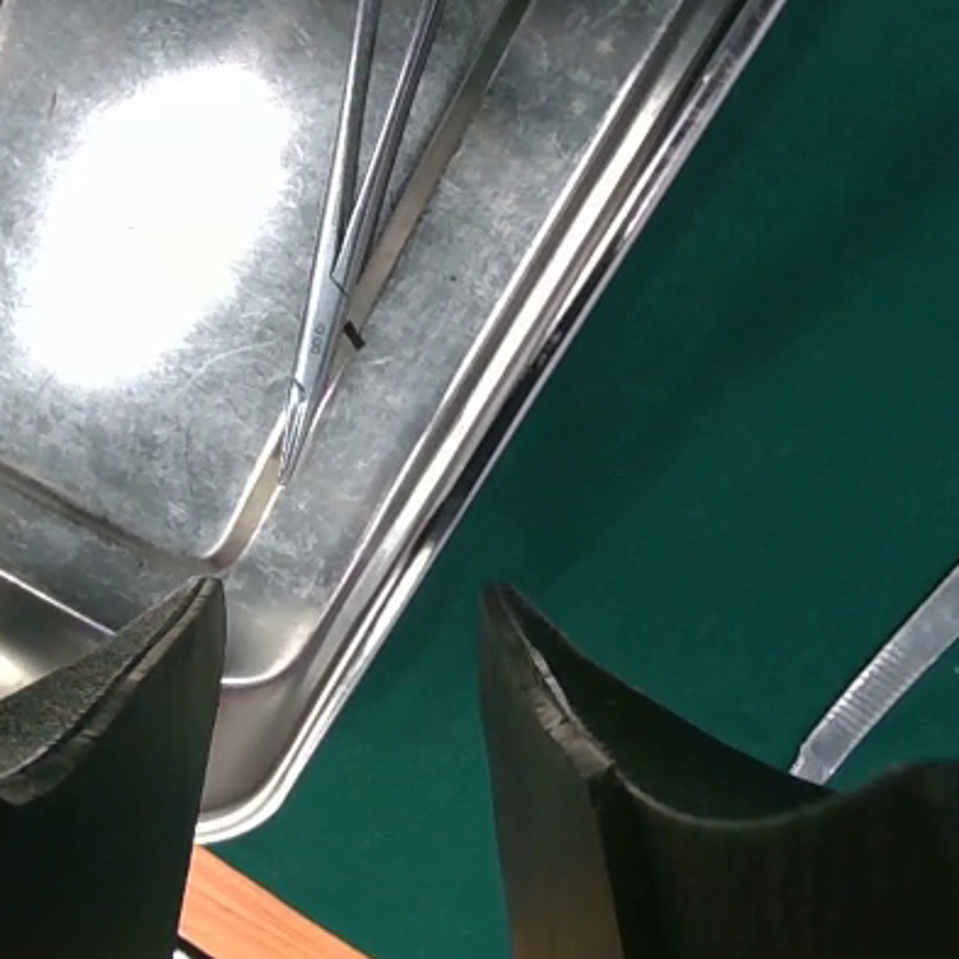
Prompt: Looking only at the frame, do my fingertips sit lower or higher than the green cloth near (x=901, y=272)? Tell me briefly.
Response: In the frame, the fingertips appear lower than the green cloth near (x=901, y=272).

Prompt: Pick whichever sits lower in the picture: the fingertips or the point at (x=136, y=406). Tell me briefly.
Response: In the picture, the fingertips appear lower than the point at (x=136, y=406).

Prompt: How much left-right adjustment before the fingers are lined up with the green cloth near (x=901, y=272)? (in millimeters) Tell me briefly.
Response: Measured sideways from the fingers, the position of the green cloth near (x=901, y=272) is 102mm right.

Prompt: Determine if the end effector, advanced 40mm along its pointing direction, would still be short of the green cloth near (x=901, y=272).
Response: yes

